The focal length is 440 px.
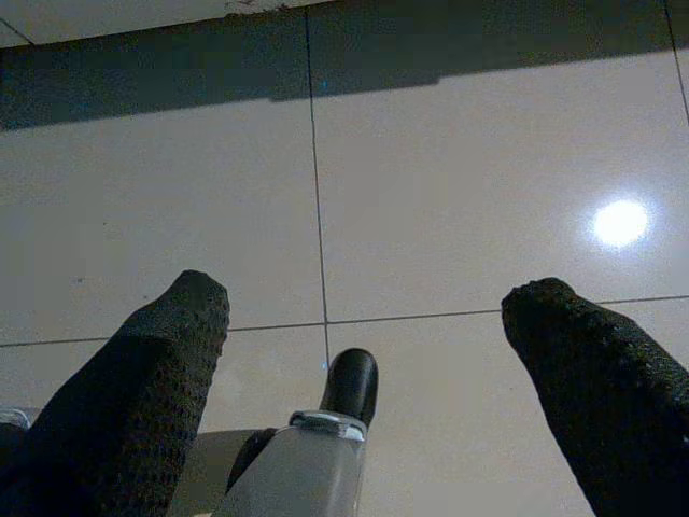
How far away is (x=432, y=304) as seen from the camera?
64.7 centimetres

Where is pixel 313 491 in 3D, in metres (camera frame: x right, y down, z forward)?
(-0.015, 0.119, 0.218)

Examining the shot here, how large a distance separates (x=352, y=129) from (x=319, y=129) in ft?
0.177

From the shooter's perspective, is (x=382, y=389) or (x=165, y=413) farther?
(x=382, y=389)

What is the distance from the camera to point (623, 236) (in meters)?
0.635

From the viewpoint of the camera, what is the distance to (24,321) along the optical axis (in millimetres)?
704

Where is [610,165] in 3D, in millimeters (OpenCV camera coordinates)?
(401, -133, 650)

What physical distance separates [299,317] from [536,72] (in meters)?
0.530

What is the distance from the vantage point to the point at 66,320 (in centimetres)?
70.0

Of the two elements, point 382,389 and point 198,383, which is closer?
point 198,383

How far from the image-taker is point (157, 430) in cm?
6.7

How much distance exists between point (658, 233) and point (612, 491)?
700 millimetres

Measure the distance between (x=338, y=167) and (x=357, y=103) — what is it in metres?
0.109

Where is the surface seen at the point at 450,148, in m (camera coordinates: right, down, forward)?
(0.166, -0.164, 0.676)

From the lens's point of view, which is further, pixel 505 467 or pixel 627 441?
pixel 505 467

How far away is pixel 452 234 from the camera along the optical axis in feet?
2.157

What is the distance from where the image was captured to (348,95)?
0.705 meters

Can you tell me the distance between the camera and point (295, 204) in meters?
0.690

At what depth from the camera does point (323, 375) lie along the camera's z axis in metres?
0.651

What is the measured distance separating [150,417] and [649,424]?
7.2 cm

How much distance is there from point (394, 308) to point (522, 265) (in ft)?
0.653
